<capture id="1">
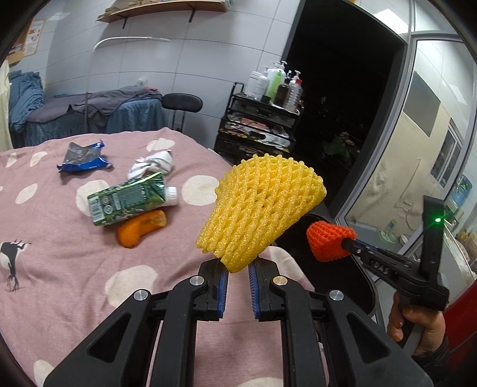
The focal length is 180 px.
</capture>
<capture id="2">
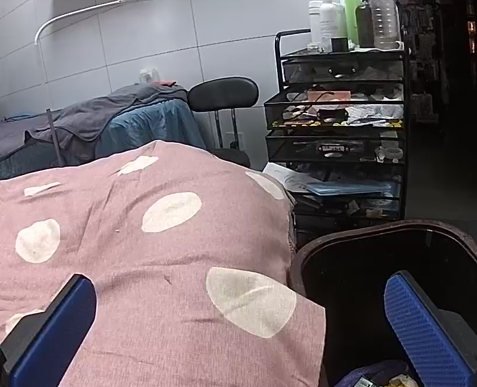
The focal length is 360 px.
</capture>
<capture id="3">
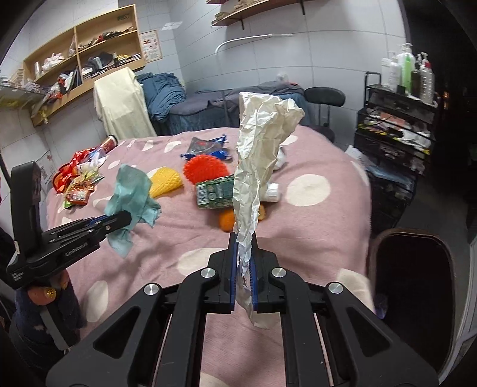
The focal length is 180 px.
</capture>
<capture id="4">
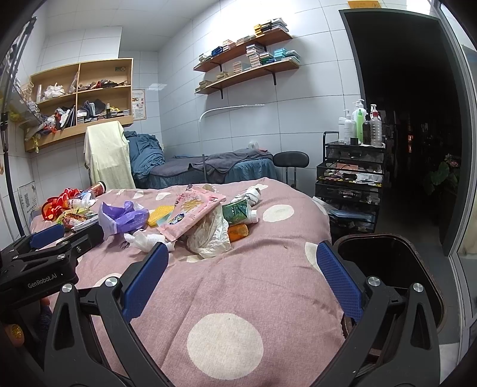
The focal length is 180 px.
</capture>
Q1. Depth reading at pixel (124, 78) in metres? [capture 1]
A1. 1.087

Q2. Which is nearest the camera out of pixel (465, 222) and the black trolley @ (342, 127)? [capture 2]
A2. black trolley @ (342, 127)

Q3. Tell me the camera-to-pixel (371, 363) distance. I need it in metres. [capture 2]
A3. 0.470

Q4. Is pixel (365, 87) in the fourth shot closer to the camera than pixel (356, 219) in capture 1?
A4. yes

